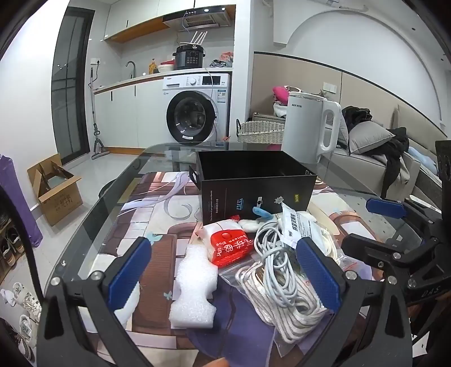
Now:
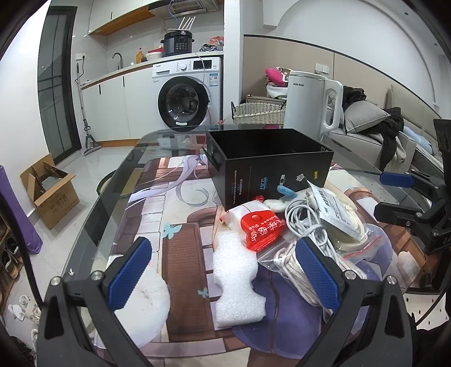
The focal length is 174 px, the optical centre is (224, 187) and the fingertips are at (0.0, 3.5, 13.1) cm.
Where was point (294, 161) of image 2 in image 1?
[274, 184]
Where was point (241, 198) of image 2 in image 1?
[218, 216]
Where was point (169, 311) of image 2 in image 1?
[137, 306]
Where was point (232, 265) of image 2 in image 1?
[193, 275]
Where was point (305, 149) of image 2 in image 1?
[289, 172]
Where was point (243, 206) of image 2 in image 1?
[217, 223]
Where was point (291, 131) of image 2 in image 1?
[277, 154]
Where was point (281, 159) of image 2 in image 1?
[259, 182]
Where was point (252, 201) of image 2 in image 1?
[227, 219]
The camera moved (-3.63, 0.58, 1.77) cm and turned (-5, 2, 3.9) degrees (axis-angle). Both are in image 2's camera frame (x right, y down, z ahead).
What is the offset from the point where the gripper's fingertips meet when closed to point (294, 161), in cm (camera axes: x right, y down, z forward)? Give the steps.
In image 1: (274, 184)
Lens distortion: too large to triangulate
Estimated depth ≈ 21.2 cm
Right of the camera ≈ 9.1 cm
Down from the camera ≈ -3.4 cm
From the fingertips = (right, down, depth) - fingertips = (9.1, -3.4, 21.2) - (0.0, 3.5, 13.1) = (9.1, -6.9, 8.1) cm
Between the fingers? no
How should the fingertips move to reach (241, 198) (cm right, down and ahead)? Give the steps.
In image 1: (218, 216)
Lens distortion: small
Corrected for the turn = (218, 216) rotated by (5, -2, -3.9) degrees = (213, 201)
Disparity in x = 213 - 241 = -28 px
Pixels from centre = 213 - 224 = -11 px
Depth = (focal length × move right - pixels from centre × move ahead) / disparity = (174 × (-3.63) - (-11) × 1.77) / (-28) = (-631.62 - (-19.47)) / (-28) = -612.15 / (-28) = 21.9 cm
Right of the camera = (x - centre x) × depth / focal length = (241 - 224) × 21.9 / 174 = 2.1 cm
Down from the camera = (y - centre y) × depth / focal length = (198 - 187) × 21.9 / 174 = 1.4 cm
From the fingertips = (right, down, depth) - fingertips = (2.1, 1.4, 21.9) - (0.0, 3.5, 13.1) = (2.1, -2.1, 8.8) cm
Between the fingers? no
